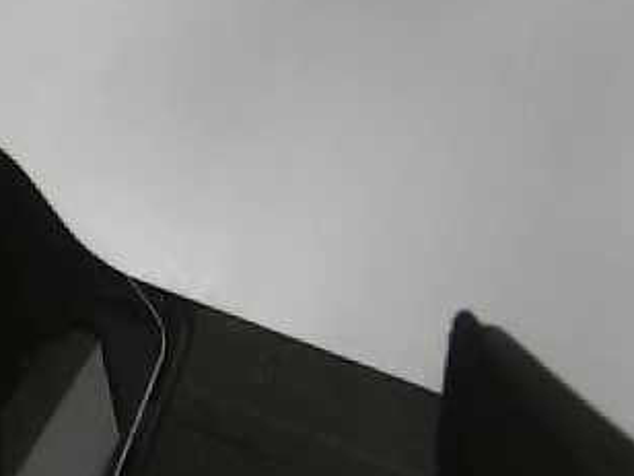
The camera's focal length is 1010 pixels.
### From the camera, how far is point (600, 194)?
[a] 0.304 meters
[b] 0.152 meters
[a] 0.304 meters

### Give the depth of point (466, 23) relative to the camera.
[a] 0.295 meters
[b] 0.503 meters
[a] 0.295 meters

### Estimate the true distance between point (429, 277) and point (334, 75).
[a] 0.097 meters
[b] 0.066 meters
[c] 0.143 meters
[b] 0.066 meters

### Find the depth of point (334, 75).
[a] 0.442 meters
[b] 0.294 meters
[b] 0.294 meters

### Can you measure point (215, 132) to point (95, 188)?
[a] 0.039 meters
[b] 0.064 meters
[c] 0.106 meters
[a] 0.039 meters

### How far back from the lens is point (429, 277)?
[a] 0.097 meters
[b] 0.303 meters
[c] 0.055 meters
[d] 0.172 meters
[b] 0.303 meters

### Depth reading at point (75, 79)?
[a] 0.063 meters
[b] 0.135 meters
[c] 0.618 meters
[d] 0.289 meters
[d] 0.289 meters

